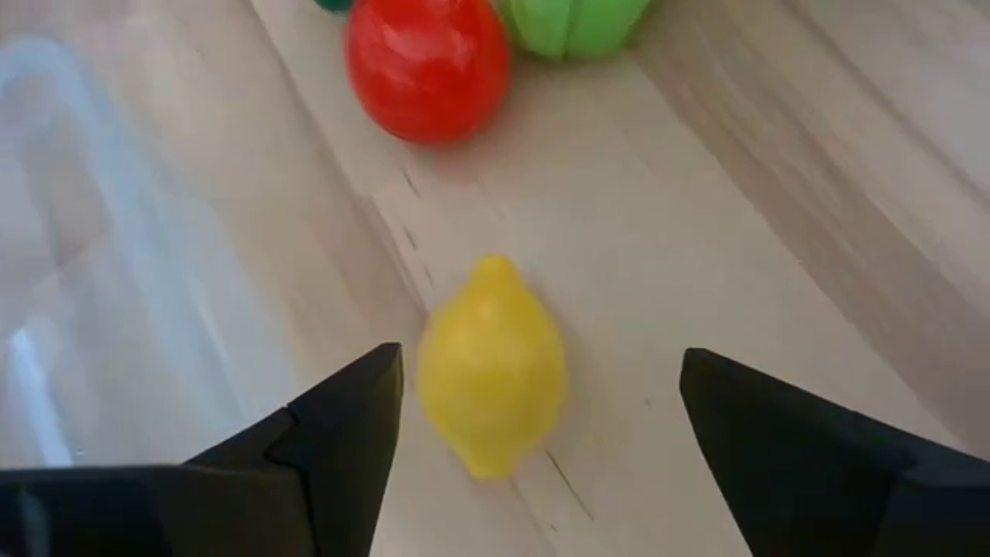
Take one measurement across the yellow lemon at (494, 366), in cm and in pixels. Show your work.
Actual size ≈ 4.6 cm
Endpoints: (428, 419), (553, 321)
Size in pixels = √((553 - 428)² + (419 - 321)²) = 159 px
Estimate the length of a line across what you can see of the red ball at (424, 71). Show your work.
Actual size ≈ 5.1 cm
Endpoints: (348, 71), (508, 71)
Size in pixels = 508 - 348 = 160 px
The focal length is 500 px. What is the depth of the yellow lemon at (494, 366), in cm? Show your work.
Distance = focal length × actual size / size in pixels = 500 × 4.6 / 159 = 14.5 cm
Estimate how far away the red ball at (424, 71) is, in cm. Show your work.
Distance = focal length × actual size / size in pixels = 500 × 5.1 / 160 = 15.9 cm
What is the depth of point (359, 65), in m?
0.16
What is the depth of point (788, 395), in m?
0.08
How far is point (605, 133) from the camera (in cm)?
17.3
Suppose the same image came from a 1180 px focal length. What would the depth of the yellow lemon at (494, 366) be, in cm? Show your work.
Distance = focal length × actual size / size in pixels = 1180 × 4.6 / 159 = 34.1 cm
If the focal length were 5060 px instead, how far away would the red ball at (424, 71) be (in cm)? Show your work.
Distance = focal length × actual size / size in pixels = 5060 × 5.1 / 160 = 161.3 cm
